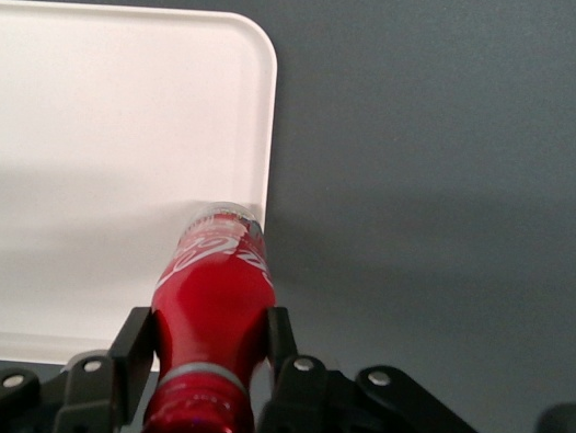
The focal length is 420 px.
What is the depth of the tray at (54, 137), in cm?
31.6
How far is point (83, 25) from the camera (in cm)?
28.6
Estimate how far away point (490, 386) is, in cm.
34.6
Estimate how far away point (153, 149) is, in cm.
30.3
